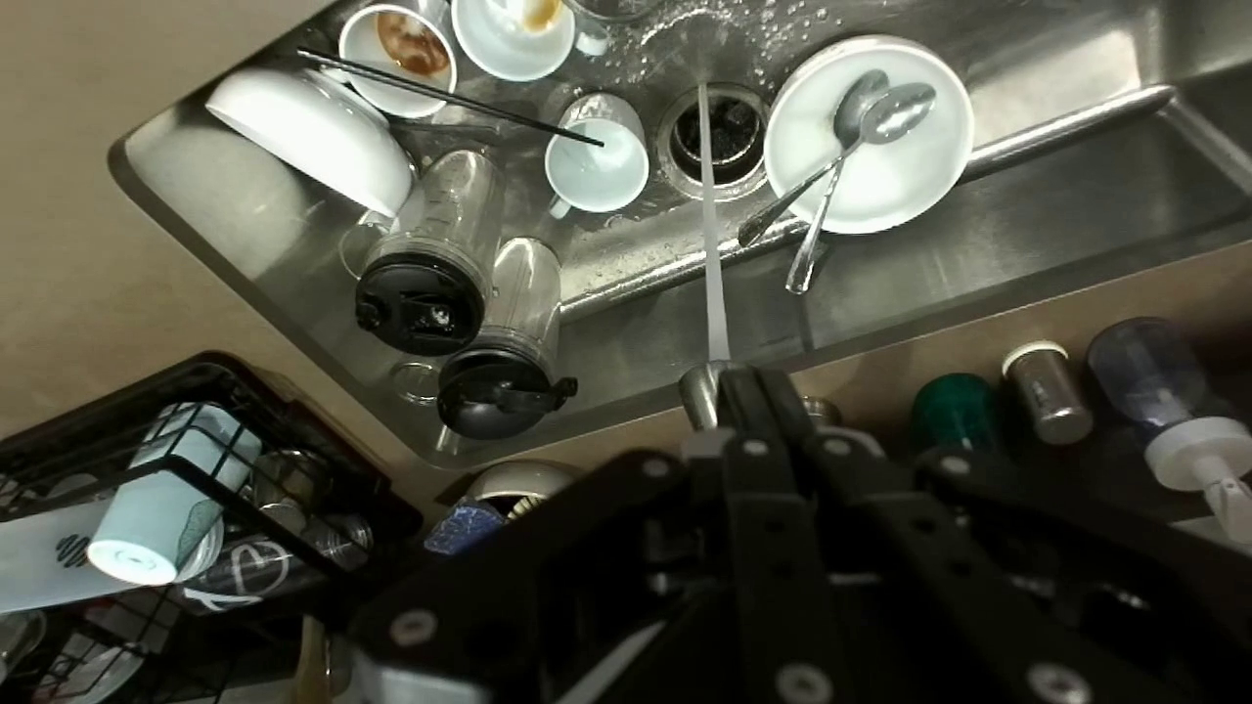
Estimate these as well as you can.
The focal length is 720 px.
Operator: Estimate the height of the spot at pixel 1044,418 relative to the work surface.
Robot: Its height is 6.8 centimeters.
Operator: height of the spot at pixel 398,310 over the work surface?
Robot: It's 1.5 centimeters up.
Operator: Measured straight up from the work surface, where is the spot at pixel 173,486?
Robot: It's 10.2 centimeters up.
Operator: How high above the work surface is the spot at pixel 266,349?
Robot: It's 0.0 centimeters up.
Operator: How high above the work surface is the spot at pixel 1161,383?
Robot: It's 5.9 centimeters up.
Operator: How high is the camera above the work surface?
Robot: The camera is at 42.0 centimeters.
